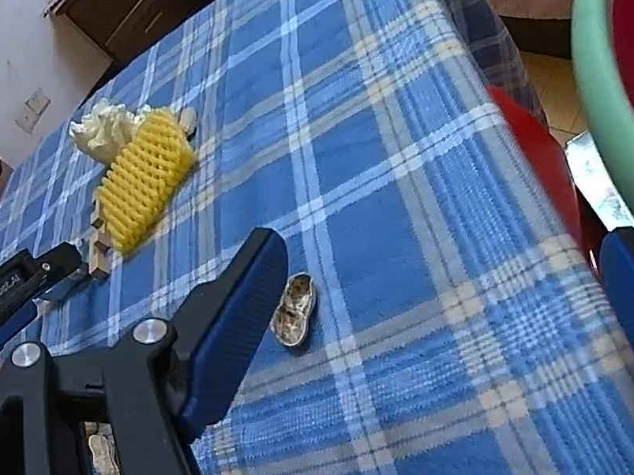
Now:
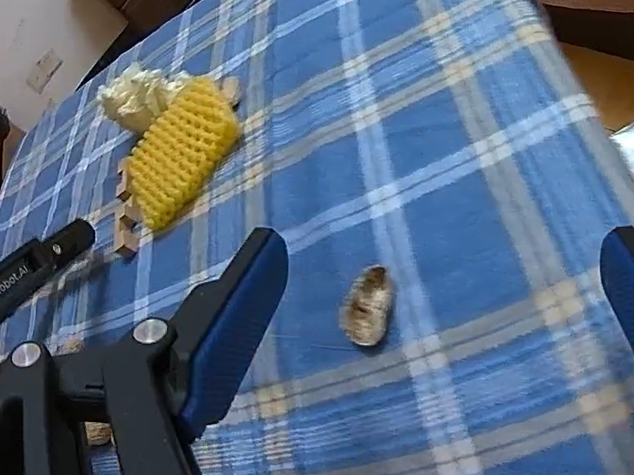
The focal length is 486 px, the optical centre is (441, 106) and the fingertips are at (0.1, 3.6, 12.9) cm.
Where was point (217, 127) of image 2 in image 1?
[173, 155]
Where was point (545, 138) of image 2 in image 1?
[452, 148]
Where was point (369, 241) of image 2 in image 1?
[298, 251]
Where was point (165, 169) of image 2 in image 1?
[130, 196]
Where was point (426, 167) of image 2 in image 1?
[348, 181]
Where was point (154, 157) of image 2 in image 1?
[120, 186]
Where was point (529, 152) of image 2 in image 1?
[438, 162]
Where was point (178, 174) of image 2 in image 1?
[141, 200]
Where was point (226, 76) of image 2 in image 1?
[185, 107]
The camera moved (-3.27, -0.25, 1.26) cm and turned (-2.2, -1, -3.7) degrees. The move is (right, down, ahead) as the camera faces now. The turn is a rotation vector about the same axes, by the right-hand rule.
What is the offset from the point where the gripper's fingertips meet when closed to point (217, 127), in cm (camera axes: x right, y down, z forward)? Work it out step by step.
Match in image 1: (173, 155)
Lens distortion: too large to triangulate
Estimated depth ≈ 24.4 cm
Right of the camera ≈ -12.2 cm
Down from the camera ≈ 1.2 cm
Offset = (right, down, depth) − fingertips = (-12.2, 1.2, 24.4) − (0.1, 3.6, 12.9) = (-12.3, -2.4, 11.5) cm
Between the fingers? no
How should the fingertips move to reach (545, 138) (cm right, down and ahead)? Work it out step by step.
Match in image 1: (452, 148)
Lens distortion: small
With the camera's turn undone = (452, 148) rotated by (2.2, 1, 3.7) degrees = (458, 130)
Shift in x = 458 − 545 = -87 px
Pixels from centre = 458 − 441 = 17 px
Depth = (focal length × move right − pixels from centre × move ahead) / shift = (486 × (-3.27) − 17 × 1.26) / (-87) = (-1589.22 − 21.42) / (-87) = -1610.64 / (-87) = 18.5 cm
Right of the camera = (x − centre x) × depth / focal length = (545 − 441) × 18.5 / 486 = 4.0 cm
Down from the camera = (y − centre y) × depth / focal length = (138 − 106) × 18.5 / 486 = 1.2 cm
Offset = (right, down, depth) − fingertips = (4.0, 1.2, 18.5) − (0.1, 3.6, 12.9) = (3.9, -2.4, 5.6) cm
Between the fingers? no
